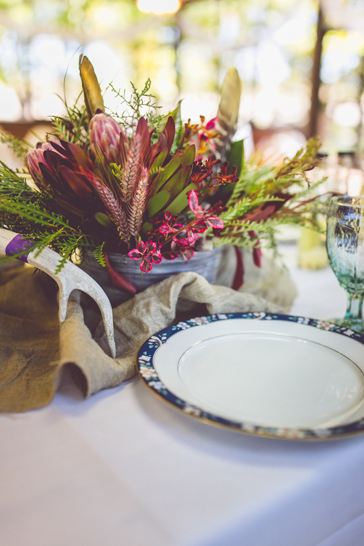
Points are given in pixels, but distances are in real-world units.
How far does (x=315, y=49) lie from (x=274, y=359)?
5.32m

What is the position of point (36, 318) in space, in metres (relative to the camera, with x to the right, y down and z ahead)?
(-0.24, 0.07, 0.63)

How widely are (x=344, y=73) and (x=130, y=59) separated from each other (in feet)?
9.79

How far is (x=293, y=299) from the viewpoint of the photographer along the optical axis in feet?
2.51

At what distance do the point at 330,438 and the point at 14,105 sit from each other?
5.79 m

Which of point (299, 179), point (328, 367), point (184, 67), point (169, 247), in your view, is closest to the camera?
point (328, 367)

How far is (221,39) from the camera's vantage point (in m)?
5.44

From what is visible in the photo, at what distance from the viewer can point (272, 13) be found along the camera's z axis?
5.14 meters

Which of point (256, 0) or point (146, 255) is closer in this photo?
point (146, 255)

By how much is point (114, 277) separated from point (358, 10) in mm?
4805

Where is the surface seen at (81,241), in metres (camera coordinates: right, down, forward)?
(-0.15, -0.05, 0.56)

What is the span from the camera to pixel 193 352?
1.62 ft

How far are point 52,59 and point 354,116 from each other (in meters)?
3.95

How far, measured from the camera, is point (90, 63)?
55cm

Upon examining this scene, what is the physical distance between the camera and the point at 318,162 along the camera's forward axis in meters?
0.66

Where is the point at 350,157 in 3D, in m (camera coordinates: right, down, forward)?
(0.46, -0.32, 1.06)

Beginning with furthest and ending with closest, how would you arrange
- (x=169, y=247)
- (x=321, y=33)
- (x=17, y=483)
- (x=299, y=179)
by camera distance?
(x=321, y=33) → (x=299, y=179) → (x=169, y=247) → (x=17, y=483)

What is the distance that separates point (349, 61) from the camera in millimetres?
4500

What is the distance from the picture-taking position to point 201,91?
19.4 feet

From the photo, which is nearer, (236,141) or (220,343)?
(220,343)

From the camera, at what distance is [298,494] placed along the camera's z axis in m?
0.32

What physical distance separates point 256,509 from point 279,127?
18.7 feet
